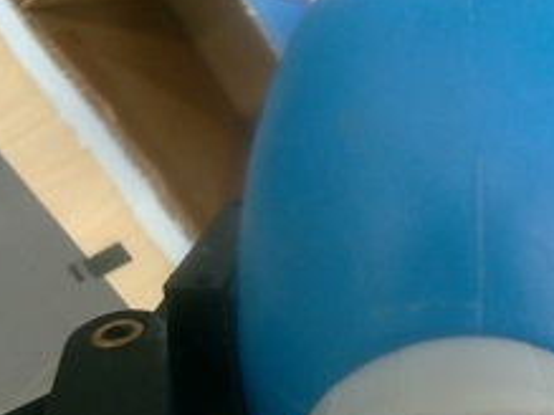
Query: What's the distance to the spot at pixel 193,46 from the camera position?
Result: 42.3 centimeters
Query: Check: the spot at pixel 213,320 nearer than 4.9 centimeters to camera? True or false?
Result: false
Query: need distance the spot at pixel 540,67 to the spot at pixel 213,320
Result: 5.5 centimeters
Query: Depth to the spot at pixel 540,67, please.
Result: 6.6 centimeters
Query: If I'm looking through this camera, how far away is the spot at pixel 514,56?
Result: 6.6 centimeters
Query: In this image, which is closer: the spot at pixel 537,218 or the spot at pixel 122,61?
Result: the spot at pixel 537,218
Query: Looking at this photo, what's the depth of the spot at pixel 137,188?
Result: 49.0 centimeters
Query: Q: distance between the spot at pixel 137,188 and the spot at pixel 193,46?
Result: 13.5 centimeters
